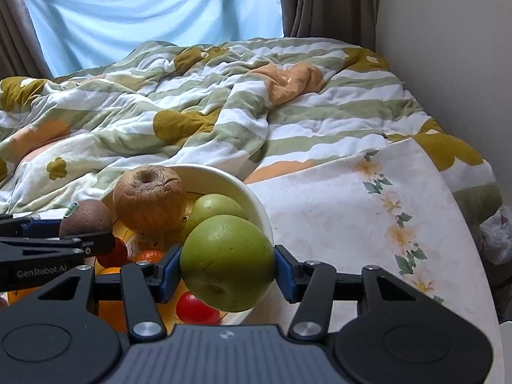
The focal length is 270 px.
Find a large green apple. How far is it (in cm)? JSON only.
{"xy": [228, 262], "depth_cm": 11.0}
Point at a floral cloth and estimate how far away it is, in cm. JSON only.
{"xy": [350, 210], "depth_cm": 26.2}
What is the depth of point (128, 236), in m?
0.274
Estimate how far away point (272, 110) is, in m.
0.710
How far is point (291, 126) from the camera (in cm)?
67.2
